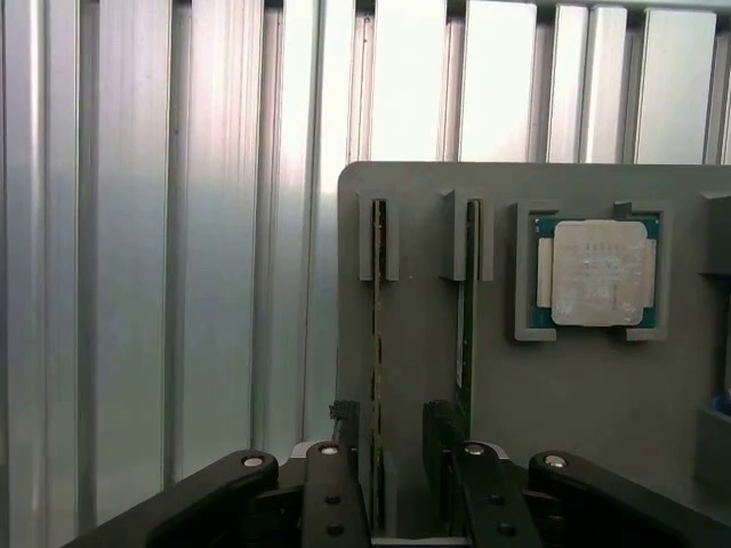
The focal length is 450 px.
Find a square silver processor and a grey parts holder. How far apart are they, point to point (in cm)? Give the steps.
Square silver processor: at (602, 280), depth ~ 18.2 cm
Grey parts holder: at (592, 394), depth ~ 19.8 cm
Gap in the image plane ~ 5.1 cm
Depth gap = 19.8 - 18.2 = 1.6 cm
Distance = sqrt(gap in the image plane**2 + depth gap**2) = sqrt(5.1**2 + 1.6**2) = 5.3 cm
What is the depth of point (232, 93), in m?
0.198
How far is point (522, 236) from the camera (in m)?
0.183
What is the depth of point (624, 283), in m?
0.183
